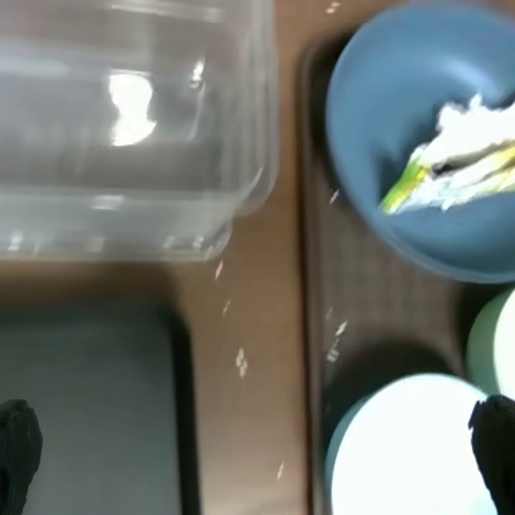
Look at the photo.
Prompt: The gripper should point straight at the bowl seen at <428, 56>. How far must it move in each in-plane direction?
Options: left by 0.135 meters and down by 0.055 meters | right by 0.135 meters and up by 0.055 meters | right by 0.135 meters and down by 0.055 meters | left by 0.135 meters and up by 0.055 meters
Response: right by 0.135 meters and up by 0.055 meters

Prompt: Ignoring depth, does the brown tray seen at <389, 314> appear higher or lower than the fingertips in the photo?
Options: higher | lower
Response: higher

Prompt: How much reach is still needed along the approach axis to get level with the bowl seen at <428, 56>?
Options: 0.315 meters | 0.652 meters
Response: 0.315 meters

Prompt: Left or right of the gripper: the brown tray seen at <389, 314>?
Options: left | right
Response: right

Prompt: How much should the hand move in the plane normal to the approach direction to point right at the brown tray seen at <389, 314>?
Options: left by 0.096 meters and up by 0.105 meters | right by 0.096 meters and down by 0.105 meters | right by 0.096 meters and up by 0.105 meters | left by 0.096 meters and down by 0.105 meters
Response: right by 0.096 meters and down by 0.105 meters

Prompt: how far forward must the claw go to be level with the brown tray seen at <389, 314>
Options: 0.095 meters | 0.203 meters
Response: 0.203 meters

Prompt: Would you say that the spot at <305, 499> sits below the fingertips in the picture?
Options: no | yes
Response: yes

